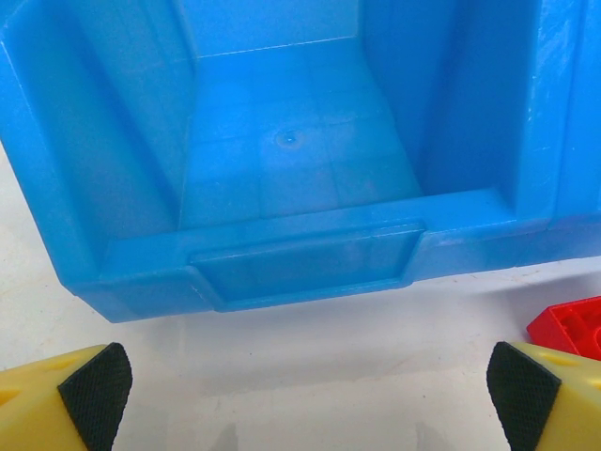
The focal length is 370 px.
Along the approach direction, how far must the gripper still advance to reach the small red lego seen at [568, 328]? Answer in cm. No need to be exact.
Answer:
Looks like 3 cm.
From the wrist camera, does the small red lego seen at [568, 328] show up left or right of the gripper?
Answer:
I'd say right.
